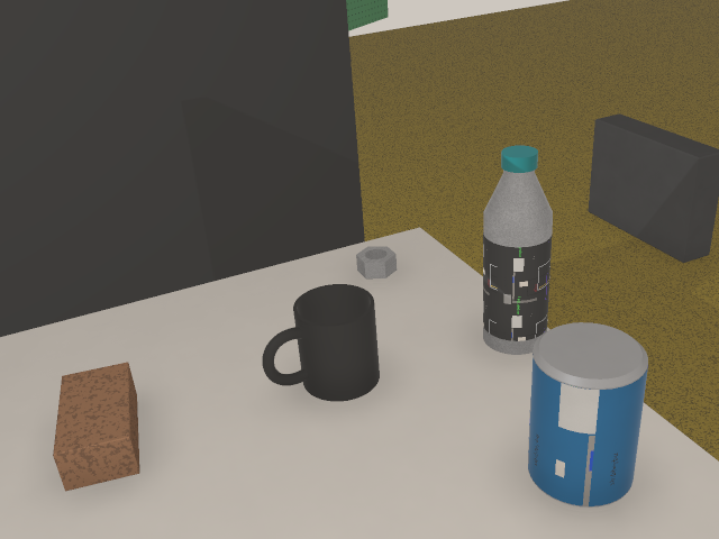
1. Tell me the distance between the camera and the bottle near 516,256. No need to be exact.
647mm
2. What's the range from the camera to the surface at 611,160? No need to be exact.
2335mm
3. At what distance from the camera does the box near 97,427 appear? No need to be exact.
588mm
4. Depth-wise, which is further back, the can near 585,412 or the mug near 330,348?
The mug
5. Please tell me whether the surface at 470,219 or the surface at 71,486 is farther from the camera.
The surface at 470,219
